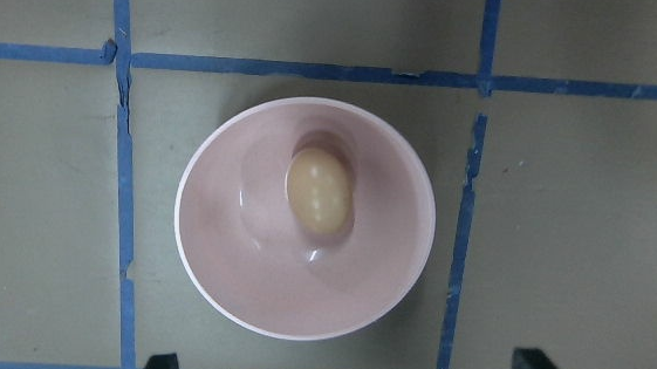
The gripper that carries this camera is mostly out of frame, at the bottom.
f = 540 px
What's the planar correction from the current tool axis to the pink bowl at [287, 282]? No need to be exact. Left 2 cm, down 4 cm
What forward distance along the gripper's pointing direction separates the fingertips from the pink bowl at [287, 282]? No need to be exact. 20 cm
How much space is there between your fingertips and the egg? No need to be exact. 18 cm
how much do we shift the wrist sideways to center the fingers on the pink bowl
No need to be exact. Left 2 cm
